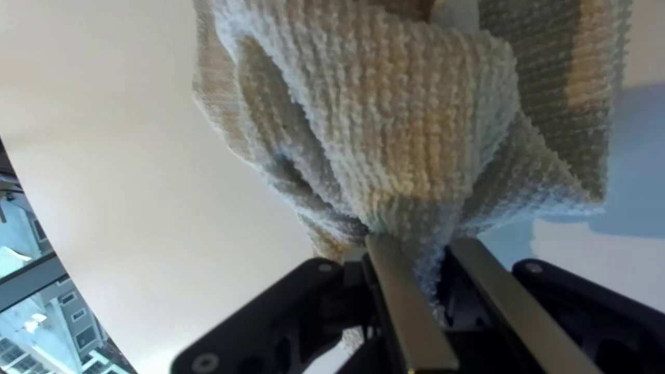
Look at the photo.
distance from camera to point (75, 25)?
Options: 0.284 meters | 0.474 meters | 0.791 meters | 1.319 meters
0.284 meters
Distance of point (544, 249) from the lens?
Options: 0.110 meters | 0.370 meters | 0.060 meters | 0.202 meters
0.202 meters
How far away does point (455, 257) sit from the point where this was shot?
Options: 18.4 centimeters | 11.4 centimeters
11.4 centimeters
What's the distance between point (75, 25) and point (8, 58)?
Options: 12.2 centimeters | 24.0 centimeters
12.2 centimeters
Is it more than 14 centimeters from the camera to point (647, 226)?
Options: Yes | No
Yes
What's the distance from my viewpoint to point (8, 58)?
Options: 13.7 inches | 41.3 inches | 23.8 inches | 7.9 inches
13.7 inches
